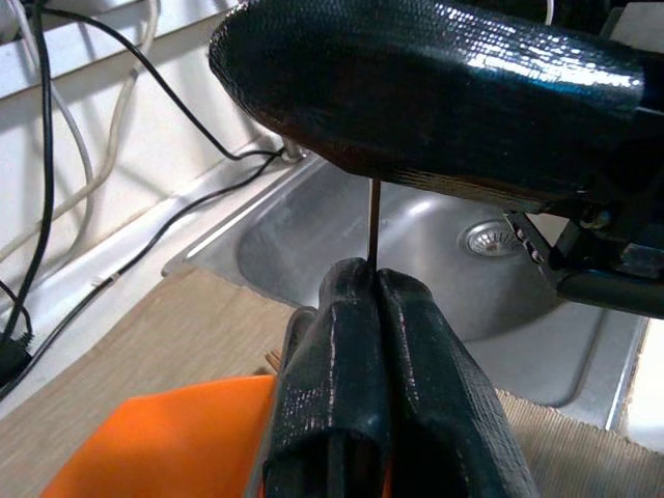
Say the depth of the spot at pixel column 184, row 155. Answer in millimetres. 538
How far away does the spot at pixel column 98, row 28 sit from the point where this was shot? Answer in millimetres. 386
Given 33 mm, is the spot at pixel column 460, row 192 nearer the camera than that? No.
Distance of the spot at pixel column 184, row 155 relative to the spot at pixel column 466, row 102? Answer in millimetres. 534
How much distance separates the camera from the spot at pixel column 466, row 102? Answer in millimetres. 60
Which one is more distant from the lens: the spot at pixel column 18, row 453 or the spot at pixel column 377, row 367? spot at pixel column 18, row 453
